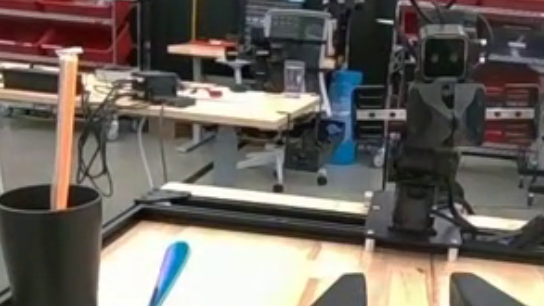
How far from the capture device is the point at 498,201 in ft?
11.820

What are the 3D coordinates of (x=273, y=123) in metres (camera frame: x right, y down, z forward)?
(0.014, -0.094, 2.003)

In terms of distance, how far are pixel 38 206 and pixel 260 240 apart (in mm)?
317

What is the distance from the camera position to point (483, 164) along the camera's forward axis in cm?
444.9

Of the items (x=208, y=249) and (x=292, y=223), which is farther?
(x=292, y=223)

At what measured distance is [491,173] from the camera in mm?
4242

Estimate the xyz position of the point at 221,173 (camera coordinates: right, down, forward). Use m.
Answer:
(-0.190, 0.086, 2.460)

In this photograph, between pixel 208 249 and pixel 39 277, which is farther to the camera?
pixel 208 249

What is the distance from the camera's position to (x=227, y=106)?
85.33 inches

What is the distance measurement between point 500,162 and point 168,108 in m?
3.244

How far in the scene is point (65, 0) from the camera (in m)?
4.787

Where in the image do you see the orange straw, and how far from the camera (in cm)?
(65, 123), 43.1 cm

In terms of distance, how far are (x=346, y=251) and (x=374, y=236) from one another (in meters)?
0.041

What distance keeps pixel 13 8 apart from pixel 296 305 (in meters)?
4.724

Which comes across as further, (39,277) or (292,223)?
(292,223)

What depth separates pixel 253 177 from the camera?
3.894 meters

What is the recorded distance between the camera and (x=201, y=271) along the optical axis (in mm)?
677

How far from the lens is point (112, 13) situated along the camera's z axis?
4.716 m
